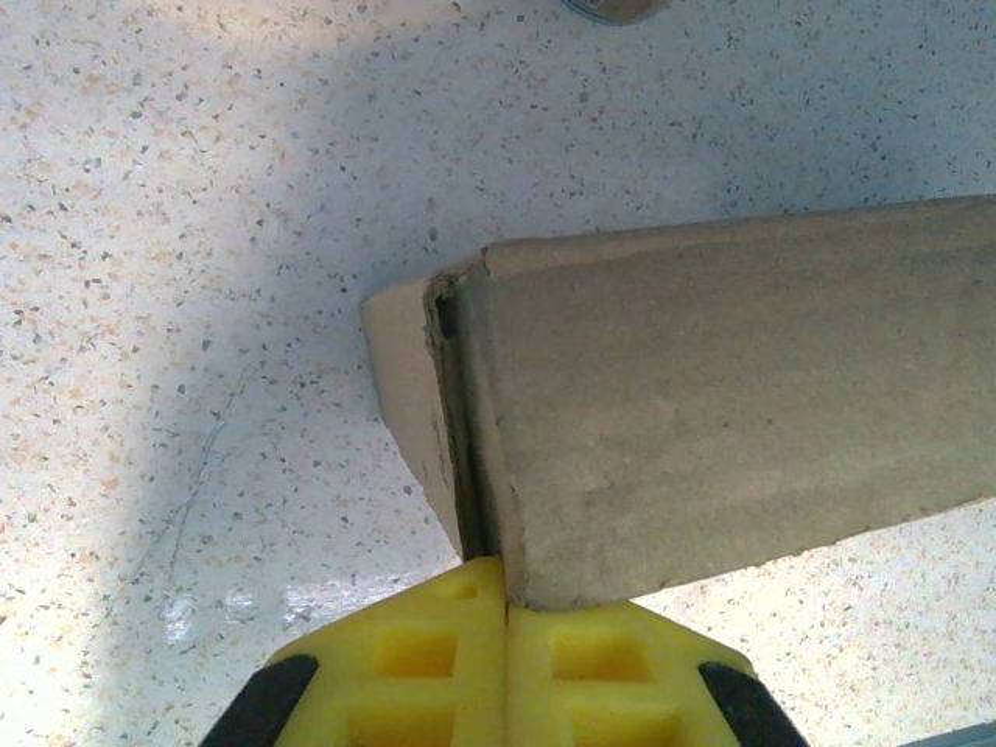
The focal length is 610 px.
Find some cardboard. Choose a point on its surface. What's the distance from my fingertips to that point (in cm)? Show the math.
Where the fingertips would meet: pixel (506, 595), depth ≈ 9.3 cm
Cardboard: pixel (634, 413), depth ≈ 8.4 cm
Ahead = object depth - fingertip depth = 8.4 - 9.3 = -0.9 cm
Right of the fingertips ≈ 1.8 cm
Down from the fingertips ≈ -2.9 cm
Distance = √(ahead² + right² + down²) = √((-0.9)² + 1.8² + (-2.9)²) = 3.5 cm
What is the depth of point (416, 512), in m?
0.26
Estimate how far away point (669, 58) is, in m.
0.26
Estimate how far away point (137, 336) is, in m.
0.22
